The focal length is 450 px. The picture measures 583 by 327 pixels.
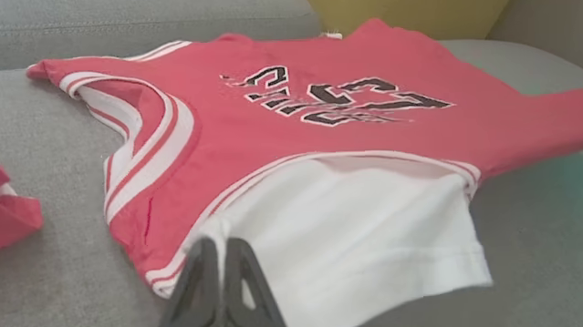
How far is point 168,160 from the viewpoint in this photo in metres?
0.236

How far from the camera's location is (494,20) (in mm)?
866

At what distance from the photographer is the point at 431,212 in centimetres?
16.8

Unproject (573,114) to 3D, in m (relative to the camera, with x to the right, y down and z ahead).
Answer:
(0.200, -0.034, 0.355)

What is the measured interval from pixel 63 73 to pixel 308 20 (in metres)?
0.479

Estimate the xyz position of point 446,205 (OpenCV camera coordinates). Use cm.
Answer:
(5.6, 1.6, 17.4)

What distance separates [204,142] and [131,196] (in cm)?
5.5

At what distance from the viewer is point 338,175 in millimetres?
178

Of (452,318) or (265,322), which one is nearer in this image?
(265,322)

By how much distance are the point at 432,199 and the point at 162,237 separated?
0.117 metres

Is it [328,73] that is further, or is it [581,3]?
[581,3]

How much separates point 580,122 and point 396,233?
24.7 centimetres

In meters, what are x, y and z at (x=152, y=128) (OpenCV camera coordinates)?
(-0.082, -0.021, 0.260)

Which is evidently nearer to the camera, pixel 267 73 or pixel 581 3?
pixel 267 73

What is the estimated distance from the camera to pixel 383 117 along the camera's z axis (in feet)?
1.046

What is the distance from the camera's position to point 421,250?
0.521 ft

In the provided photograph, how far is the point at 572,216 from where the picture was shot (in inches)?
14.27

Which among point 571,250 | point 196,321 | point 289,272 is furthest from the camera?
point 571,250

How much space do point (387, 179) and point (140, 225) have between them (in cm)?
11.7

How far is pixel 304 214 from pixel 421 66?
0.345 meters

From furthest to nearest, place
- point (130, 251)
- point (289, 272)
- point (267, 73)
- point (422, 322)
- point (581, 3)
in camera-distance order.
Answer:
point (581, 3) > point (267, 73) > point (422, 322) > point (130, 251) > point (289, 272)

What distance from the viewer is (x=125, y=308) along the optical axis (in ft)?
0.636

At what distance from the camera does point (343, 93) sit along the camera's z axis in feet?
1.219
